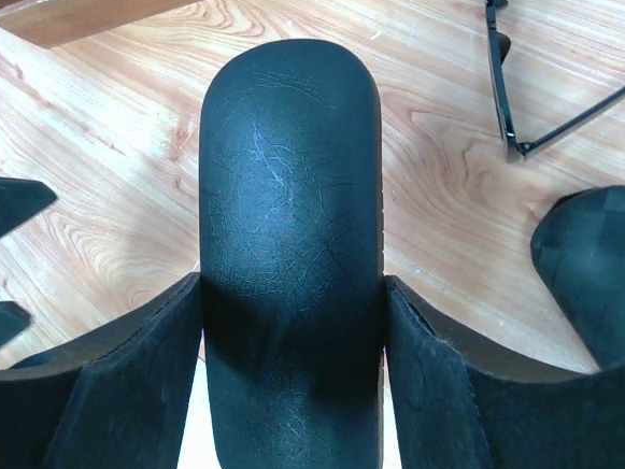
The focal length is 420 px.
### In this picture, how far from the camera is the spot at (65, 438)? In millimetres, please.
62 mm.

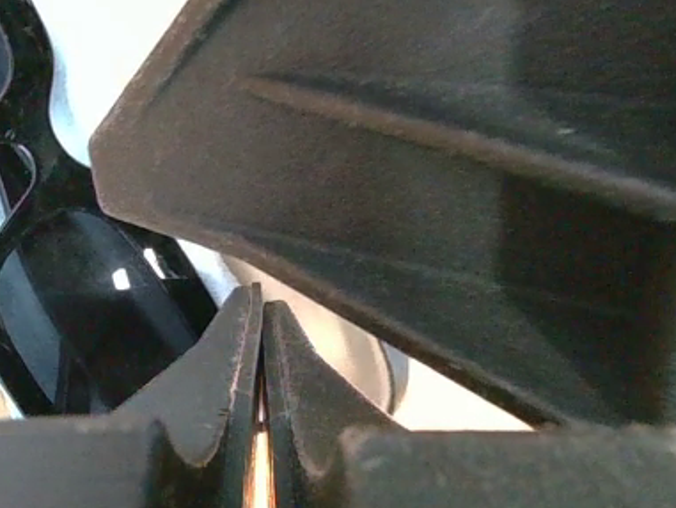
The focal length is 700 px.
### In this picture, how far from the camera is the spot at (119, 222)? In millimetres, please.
139 mm.

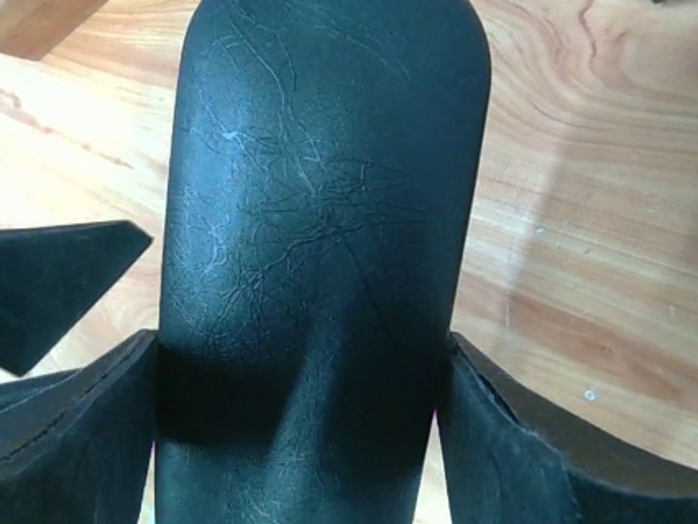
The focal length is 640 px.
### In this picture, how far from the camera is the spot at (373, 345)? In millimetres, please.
119 mm.

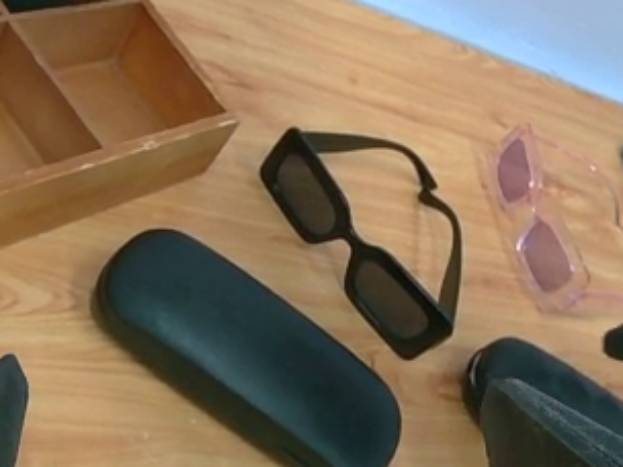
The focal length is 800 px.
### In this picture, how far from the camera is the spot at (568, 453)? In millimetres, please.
109 mm.

